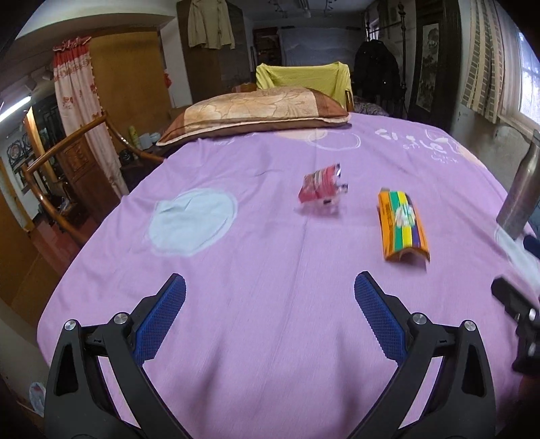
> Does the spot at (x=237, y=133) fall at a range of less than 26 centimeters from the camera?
No
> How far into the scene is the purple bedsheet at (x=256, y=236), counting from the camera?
Somewhere near 26.3 centimeters.
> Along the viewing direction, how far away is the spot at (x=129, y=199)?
34.7 centimeters, roughly.
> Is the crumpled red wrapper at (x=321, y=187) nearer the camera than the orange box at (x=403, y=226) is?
No
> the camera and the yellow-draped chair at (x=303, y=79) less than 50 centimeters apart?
No
